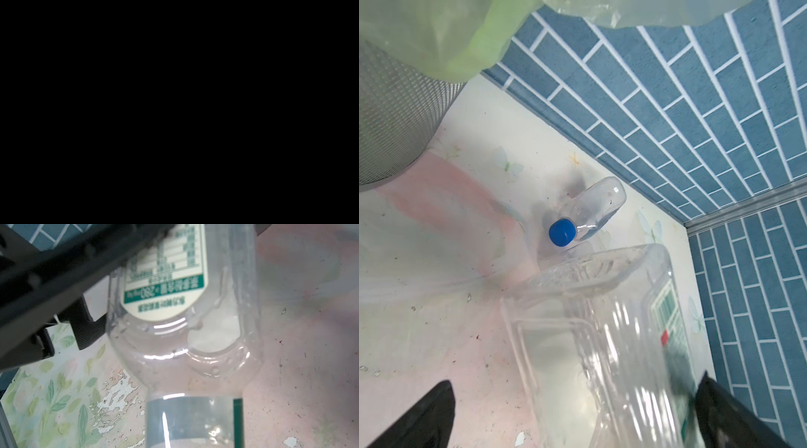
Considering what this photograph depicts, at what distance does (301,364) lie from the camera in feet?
0.69

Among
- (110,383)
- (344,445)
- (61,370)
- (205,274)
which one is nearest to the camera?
(205,274)

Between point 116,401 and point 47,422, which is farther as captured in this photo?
point 47,422

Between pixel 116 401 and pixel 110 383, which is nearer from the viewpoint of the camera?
pixel 116 401

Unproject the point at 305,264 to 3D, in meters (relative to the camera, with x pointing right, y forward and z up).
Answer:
(0.155, 0.247, 0.081)

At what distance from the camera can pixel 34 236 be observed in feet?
1.68

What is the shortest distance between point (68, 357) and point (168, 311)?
43.2cm

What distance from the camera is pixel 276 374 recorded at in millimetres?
218

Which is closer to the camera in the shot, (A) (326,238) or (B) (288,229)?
(A) (326,238)

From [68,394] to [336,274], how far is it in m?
0.45

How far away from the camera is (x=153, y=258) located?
71 millimetres

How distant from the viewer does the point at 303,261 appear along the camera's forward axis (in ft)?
0.82

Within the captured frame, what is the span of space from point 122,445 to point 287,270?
316mm

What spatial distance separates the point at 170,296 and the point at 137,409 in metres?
0.26

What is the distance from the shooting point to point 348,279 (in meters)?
0.22

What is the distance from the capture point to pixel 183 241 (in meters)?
0.07

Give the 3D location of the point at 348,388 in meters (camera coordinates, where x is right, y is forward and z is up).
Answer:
(0.161, 0.181, -0.047)

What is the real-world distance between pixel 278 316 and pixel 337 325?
0.06m

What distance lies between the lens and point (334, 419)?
0.18 m

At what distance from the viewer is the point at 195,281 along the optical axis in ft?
0.22

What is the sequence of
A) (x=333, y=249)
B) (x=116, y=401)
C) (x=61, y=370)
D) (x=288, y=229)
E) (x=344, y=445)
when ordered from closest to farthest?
(x=344, y=445) < (x=333, y=249) < (x=288, y=229) < (x=116, y=401) < (x=61, y=370)

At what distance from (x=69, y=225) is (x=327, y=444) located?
0.66 metres

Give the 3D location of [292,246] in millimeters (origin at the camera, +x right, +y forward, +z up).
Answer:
(147, 265, 108)
